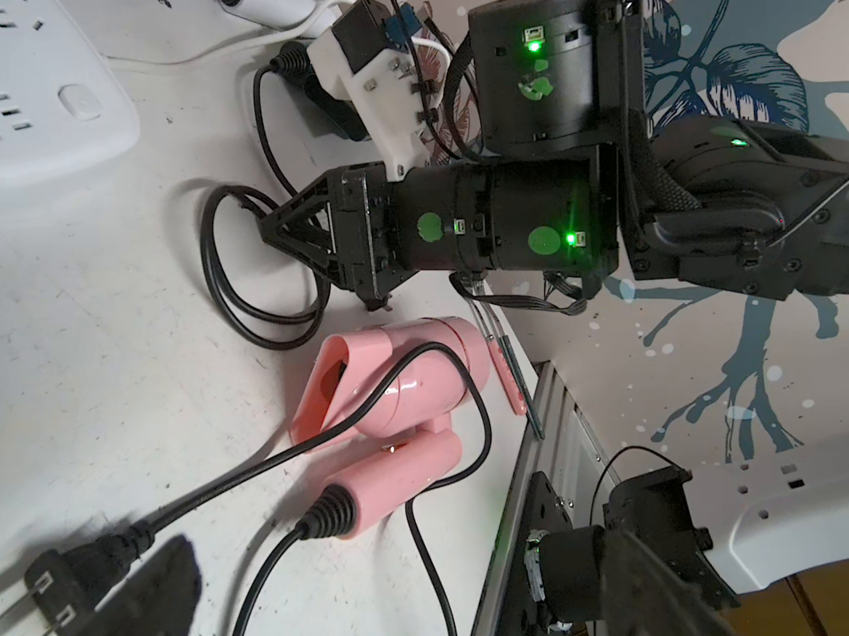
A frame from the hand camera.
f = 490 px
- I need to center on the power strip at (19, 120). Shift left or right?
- Left.
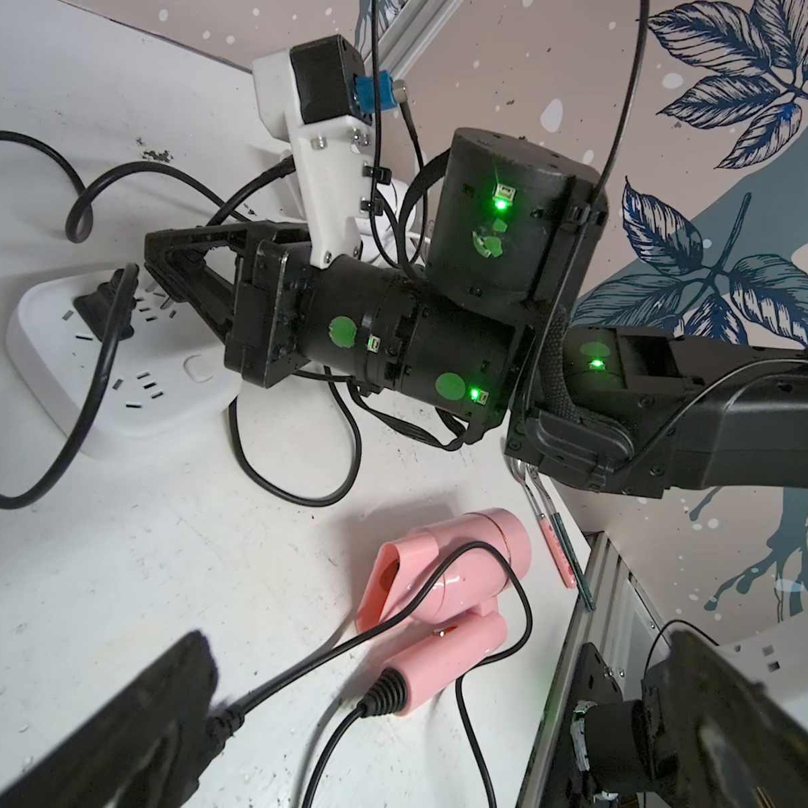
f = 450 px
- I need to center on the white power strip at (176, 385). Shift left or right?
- Left.
